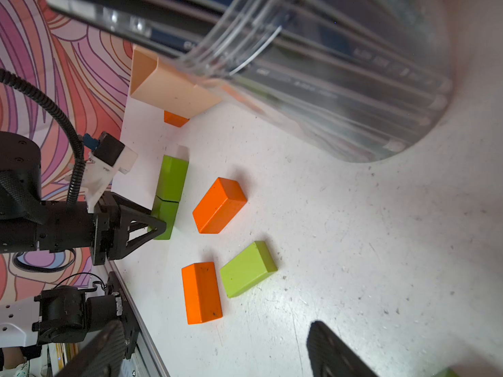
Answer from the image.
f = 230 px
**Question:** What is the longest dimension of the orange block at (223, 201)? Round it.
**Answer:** ~7 cm.

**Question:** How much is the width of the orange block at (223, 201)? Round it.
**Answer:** ~4 cm.

